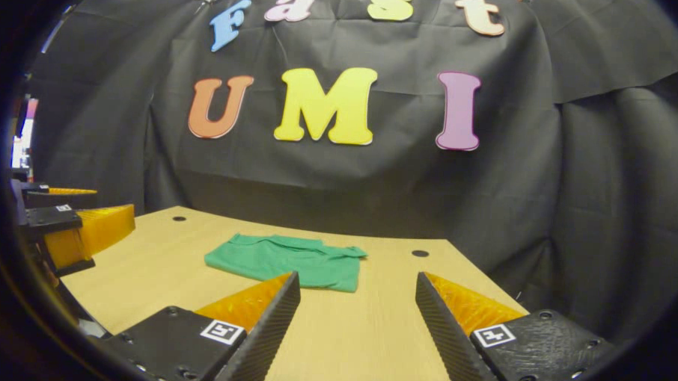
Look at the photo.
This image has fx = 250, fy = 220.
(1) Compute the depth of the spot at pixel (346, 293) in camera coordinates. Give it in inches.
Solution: I'd estimate 18.3 in.
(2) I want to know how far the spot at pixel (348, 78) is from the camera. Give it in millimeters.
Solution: 767 mm from the camera.
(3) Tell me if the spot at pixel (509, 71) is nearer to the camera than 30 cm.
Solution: no
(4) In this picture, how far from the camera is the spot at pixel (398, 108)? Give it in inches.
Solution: Around 29.0 in.
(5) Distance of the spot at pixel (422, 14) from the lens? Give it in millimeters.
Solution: Roughly 700 mm.
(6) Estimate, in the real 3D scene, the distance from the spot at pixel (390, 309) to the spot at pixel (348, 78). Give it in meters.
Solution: Close to 0.805 m.
